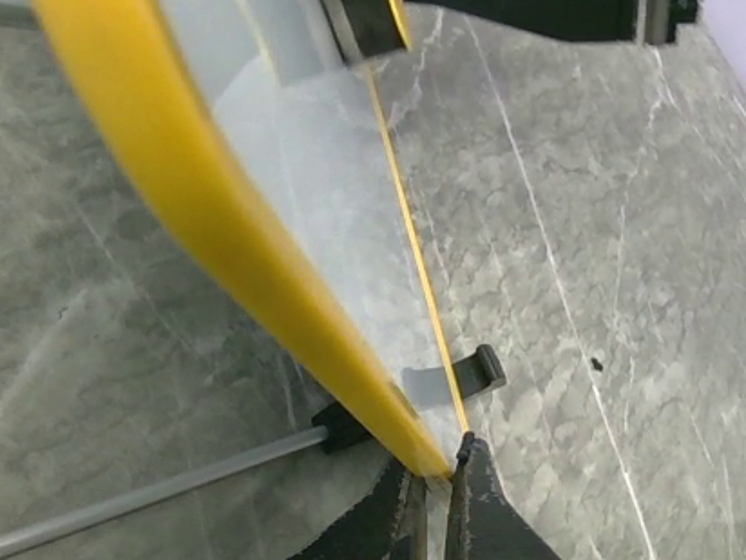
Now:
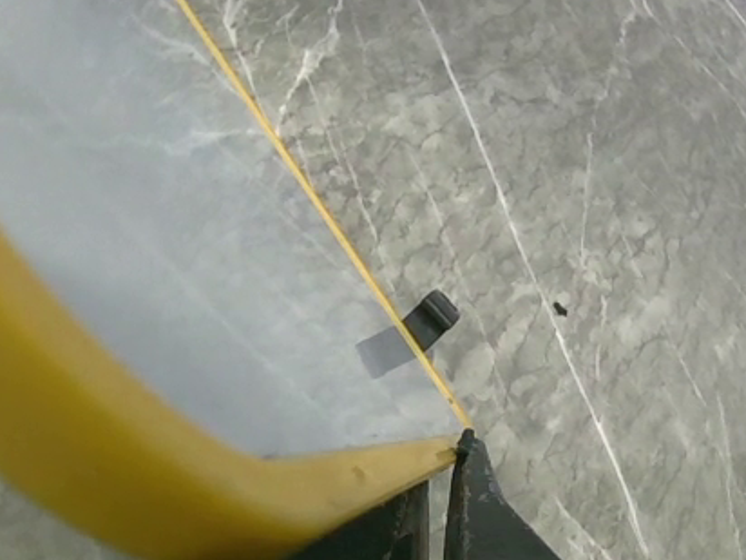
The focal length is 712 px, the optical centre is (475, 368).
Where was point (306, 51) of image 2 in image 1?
[394, 103]
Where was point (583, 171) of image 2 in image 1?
[617, 239]
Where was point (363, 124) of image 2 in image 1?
[439, 175]
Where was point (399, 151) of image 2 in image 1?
[468, 203]
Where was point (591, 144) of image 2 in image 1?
[623, 215]
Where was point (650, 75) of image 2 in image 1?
[673, 158]
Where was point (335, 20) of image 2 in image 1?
[418, 78]
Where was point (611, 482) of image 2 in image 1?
[635, 529]
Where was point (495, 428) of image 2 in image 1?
[541, 468]
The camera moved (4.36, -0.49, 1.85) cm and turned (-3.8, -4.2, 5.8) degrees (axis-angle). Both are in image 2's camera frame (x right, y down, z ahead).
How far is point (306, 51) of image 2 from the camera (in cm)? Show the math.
Same point in image 1: (394, 103)
Lens distortion: small
Without the rotation = (394, 103) rotated by (3.8, 4.2, -5.8) degrees = (416, 57)
Parallax in x = 416 − 306 = 110 px
Pixels from centre = 416 − 475 = -59 px
Depth = (focal length × move right − pixels from centre × move ahead) ÷ parallax = (712 × 4.36 − (-59) × 1.85) ÷ 110 = (3104.32 − (-109.15)) ÷ 110 = 3213.47 ÷ 110 = 29.2 cm
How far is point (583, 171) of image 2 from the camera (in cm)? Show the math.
Same point in image 1: (617, 239)
Lens distortion: small
Without the rotation = (617, 239) rotated by (3.8, 4.2, -5.8) degrees = (658, 170)
Parallax in x = 658 − 583 = 75 px
Pixels from centre = 658 − 475 = 183 px
Depth = (focal length × move right − pixels from centre × move ahead) ÷ parallax = (712 × 4.36 − 183 × 1.85) ÷ 75 = (3104.32 − 338.55) ÷ 75 = 2765.77 ÷ 75 = 36.9 cm
